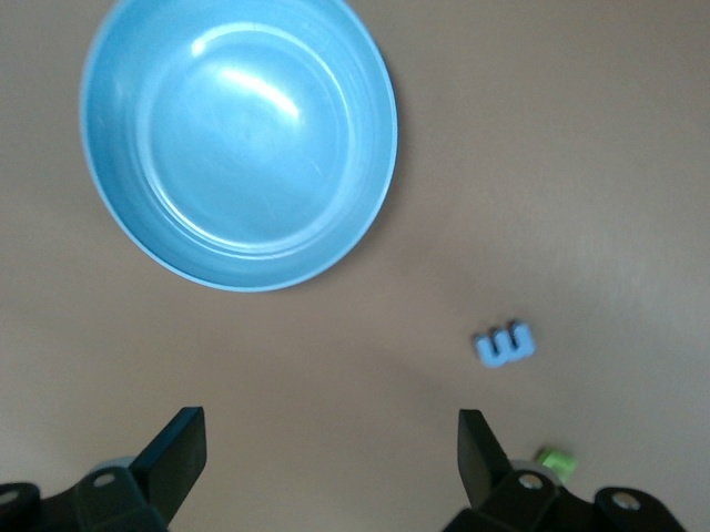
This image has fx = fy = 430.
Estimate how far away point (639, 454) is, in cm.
32.6
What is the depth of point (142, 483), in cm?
11.1
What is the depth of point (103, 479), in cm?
10.4
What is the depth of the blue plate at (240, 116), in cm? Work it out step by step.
Real size ≈ 19.6 cm
Edge pixels: (84, 145), (395, 145)
Apparent size = 395 - 84 = 311 px
Distance from the camera = focal length × real size / apparent size = 430 × 19.6 / 311 = 27.1 cm
